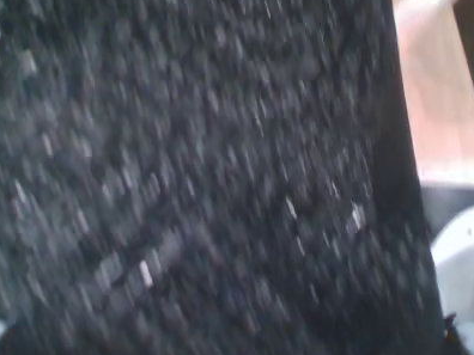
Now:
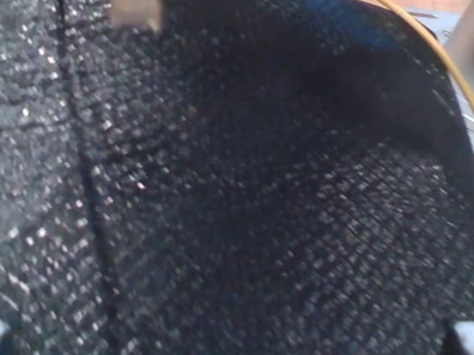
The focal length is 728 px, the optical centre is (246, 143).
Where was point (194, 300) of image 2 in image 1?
out of view
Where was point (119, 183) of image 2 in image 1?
out of view
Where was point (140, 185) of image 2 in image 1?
out of view
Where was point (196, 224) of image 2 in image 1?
out of view
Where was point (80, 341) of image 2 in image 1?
out of view
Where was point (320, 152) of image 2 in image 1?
out of view
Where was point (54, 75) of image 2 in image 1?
out of view
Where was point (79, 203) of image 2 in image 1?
out of view
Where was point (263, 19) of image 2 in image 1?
out of view
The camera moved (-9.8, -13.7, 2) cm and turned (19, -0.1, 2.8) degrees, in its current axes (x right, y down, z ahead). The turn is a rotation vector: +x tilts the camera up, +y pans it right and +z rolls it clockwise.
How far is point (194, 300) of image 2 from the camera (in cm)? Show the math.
Match in image 1: out of view, so can't triangulate
Depth ≈ 33.7 cm
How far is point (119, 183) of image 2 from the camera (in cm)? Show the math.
Match in image 1: out of view, so can't triangulate
Depth ≈ 36.8 cm
